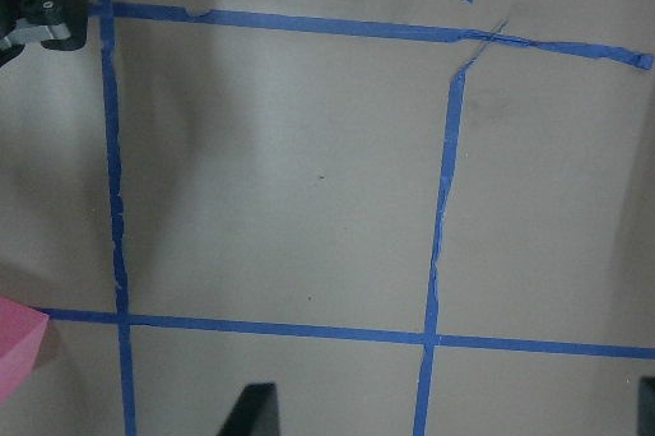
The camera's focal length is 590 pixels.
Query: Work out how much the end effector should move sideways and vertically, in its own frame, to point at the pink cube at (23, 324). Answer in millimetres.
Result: 304 mm to the left / 79 mm down
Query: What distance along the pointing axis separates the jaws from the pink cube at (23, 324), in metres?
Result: Approximately 0.271 m
